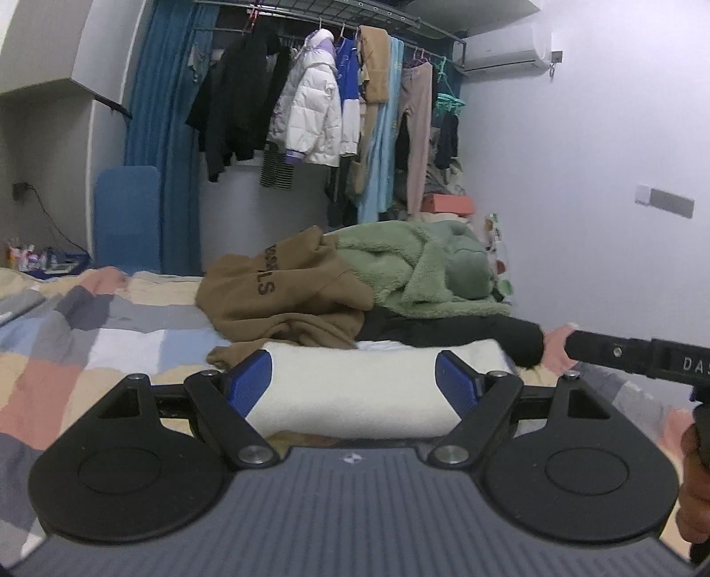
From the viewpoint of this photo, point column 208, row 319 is 79 cm away.
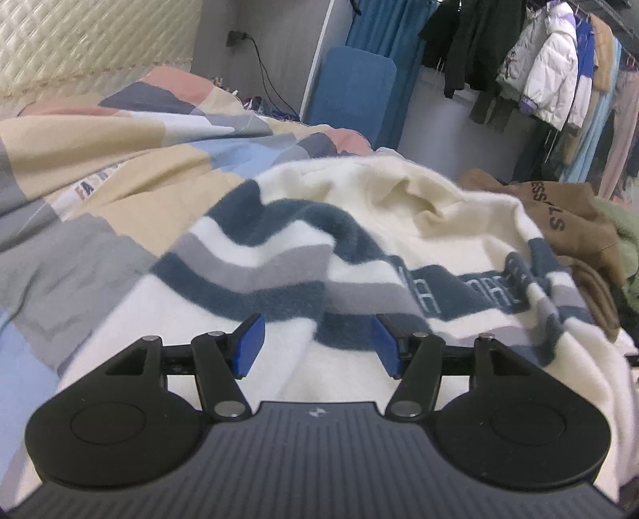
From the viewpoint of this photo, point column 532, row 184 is 68 cm away.
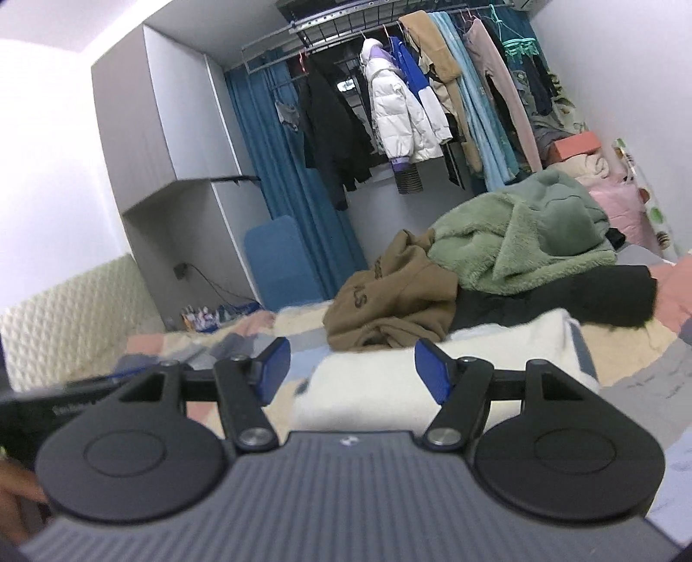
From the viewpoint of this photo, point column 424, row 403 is 36 cm away.
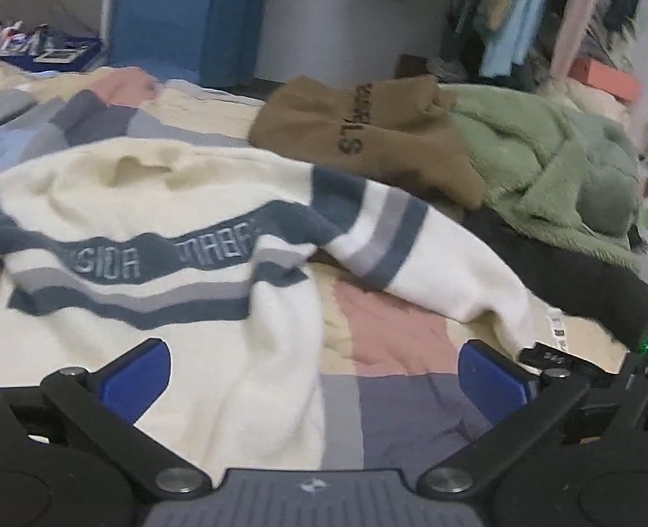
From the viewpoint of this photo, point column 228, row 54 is 226 cm away.
